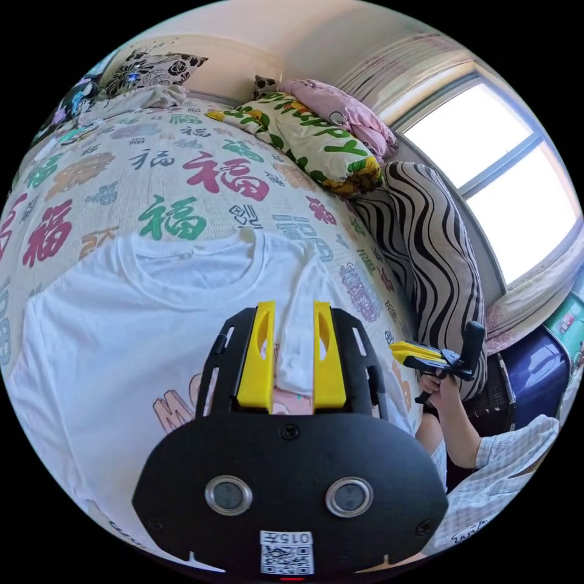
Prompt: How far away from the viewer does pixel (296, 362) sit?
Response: 21.0 cm

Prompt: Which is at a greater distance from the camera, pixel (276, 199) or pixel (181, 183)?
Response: pixel (276, 199)

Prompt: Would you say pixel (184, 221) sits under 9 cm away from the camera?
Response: no

